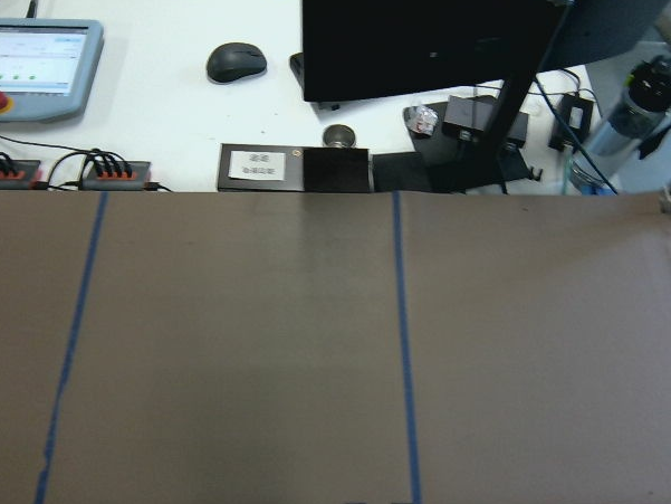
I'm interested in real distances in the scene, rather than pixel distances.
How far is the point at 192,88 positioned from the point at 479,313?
0.636 metres

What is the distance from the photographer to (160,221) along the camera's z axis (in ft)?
2.270

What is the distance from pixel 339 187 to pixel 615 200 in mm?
394

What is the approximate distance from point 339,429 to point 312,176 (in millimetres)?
372

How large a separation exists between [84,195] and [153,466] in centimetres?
37.4

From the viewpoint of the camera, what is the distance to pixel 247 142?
880mm

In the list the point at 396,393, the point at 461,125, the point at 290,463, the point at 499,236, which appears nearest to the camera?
the point at 290,463

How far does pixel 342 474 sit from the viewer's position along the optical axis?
56.4cm

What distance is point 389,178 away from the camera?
829mm

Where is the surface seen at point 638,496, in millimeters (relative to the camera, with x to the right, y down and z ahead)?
(334, 270, 567)

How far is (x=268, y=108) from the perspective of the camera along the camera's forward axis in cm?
91.4

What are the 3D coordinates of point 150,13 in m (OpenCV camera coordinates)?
(-0.362, -0.464, 1.008)

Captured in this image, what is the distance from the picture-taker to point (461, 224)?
27.94 inches

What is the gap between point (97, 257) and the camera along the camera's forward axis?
0.666 m

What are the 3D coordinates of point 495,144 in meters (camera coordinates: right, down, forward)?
(0.245, -0.164, 0.795)

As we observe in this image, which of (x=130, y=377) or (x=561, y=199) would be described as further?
(x=561, y=199)

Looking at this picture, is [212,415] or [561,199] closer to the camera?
[212,415]

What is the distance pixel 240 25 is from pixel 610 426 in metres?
0.911

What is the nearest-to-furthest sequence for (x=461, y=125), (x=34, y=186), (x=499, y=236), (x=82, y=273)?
1. (x=82, y=273)
2. (x=499, y=236)
3. (x=34, y=186)
4. (x=461, y=125)

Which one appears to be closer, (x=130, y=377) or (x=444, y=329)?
(x=130, y=377)

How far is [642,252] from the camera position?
701mm

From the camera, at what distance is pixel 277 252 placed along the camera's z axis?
67.9 cm

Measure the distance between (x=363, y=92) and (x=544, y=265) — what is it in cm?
33.8
